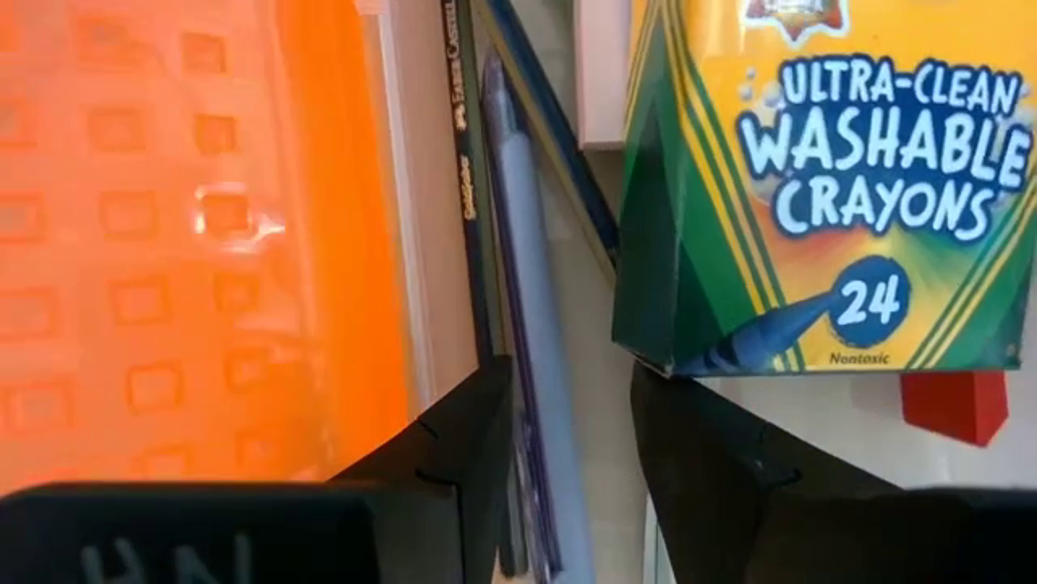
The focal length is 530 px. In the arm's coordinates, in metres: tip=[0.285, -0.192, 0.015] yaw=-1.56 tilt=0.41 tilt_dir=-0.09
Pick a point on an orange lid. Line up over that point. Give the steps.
Orange lid: at (180, 245)
Where the gripper would land: (565, 383)
Gap right in the picture ~ -0.087 m
Gap up in the picture ~ 0.032 m
Picture right, in the arm's axes = (cos(yaw), sin(yaw)) = (cos(-1.56), sin(-1.56)) = (0.011, -1.000)
Picture up, in the arm's axes = (-sin(yaw), cos(yaw)) = (1.000, 0.011)
Move = gap right * picture right + gap up * picture up = -0.087 * (0.011, -1.000) + 0.032 * (1.000, 0.011) = (0.031, 0.087) m
New position = tip + move = (0.285, -0.192) + (0.031, 0.087) = (0.316, -0.105) m
Length of the move = sqrt(0.031**2 + 0.087**2) = 0.092 m
Lined up to begin with (within 0.02 m)? 0.092 >= 0.02, so no
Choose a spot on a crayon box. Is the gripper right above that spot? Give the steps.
Crayon box: at (827, 179)
Where the gripper would land: (565, 383)
Gap right in the picture ~ 0.034 m
Gap up in the picture ~ 0.035 m
Picture right, in the arm's axes = (cos(yaw), sin(yaw)) = (cos(-1.56), sin(-1.56)) = (0.011, -1.000)
Picture up, in the arm's axes = (-sin(yaw), cos(yaw)) = (1.000, 0.011)
Move = gap right * picture right + gap up * picture up = 0.034 * (0.011, -1.000) + 0.035 * (1.000, 0.011) = (0.035, -0.034) m
New position = tip + move = (0.285, -0.192) + (0.035, -0.034) = (0.320, -0.226) m
Length of the move = sqrt(0.035**2 + (-0.034)**2) = 0.049 m
Lined up (within 0.02 m)? 0.049 >= 0.02, so no
